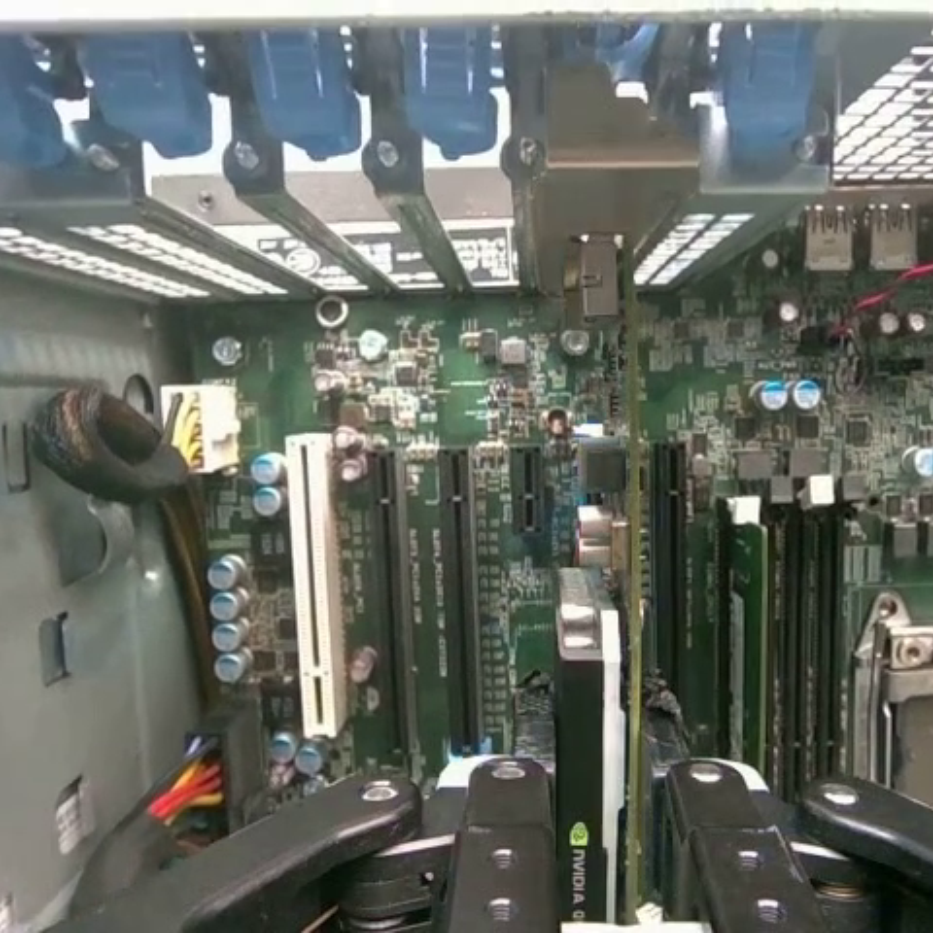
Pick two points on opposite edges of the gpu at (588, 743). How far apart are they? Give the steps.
Physical span ≈ 1.1 cm
Edge pixels: (556, 743), (622, 743)
Span in the image = 622 - 556 = 66 px
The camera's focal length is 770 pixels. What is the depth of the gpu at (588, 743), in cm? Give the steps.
Depth = focal length · physical span / span in the image = 770 · 1.1 / 66 = 12.8 cm
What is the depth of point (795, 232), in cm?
20.8
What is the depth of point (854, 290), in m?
0.220
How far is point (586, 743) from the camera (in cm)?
12.7
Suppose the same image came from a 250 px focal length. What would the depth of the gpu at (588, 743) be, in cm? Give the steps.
Depth = focal length · physical span / span in the image = 250 · 1.1 / 66 = 4.2 cm
